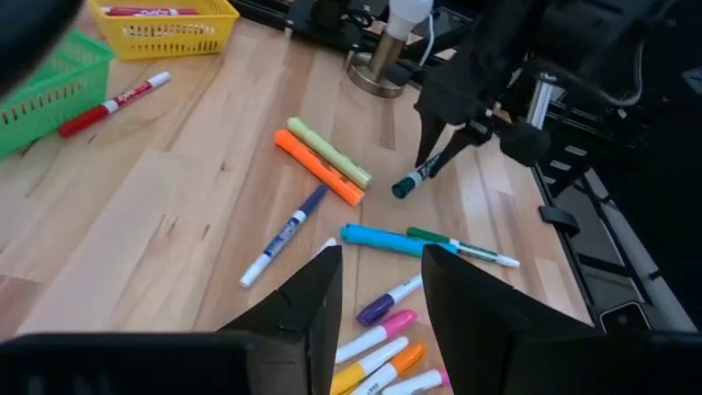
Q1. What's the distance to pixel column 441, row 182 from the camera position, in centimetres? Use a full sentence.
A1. From the lens, pixel column 441, row 182 is about 45.8 centimetres away.

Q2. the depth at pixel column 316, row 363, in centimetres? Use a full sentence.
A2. Measured from the camera, pixel column 316, row 363 is 6.7 centimetres away.

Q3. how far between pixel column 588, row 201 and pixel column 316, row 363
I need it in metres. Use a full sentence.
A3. Between pixel column 588, row 201 and pixel column 316, row 363, the distance is 2.769 metres.

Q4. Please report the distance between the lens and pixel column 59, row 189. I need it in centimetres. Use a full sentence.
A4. In camera coordinates, pixel column 59, row 189 has a depth of 28.6 centimetres.

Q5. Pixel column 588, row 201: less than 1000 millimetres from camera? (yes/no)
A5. no

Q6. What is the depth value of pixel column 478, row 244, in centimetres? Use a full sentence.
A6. Relative to the camera, pixel column 478, row 244 sits at a depth of 40.7 centimetres.

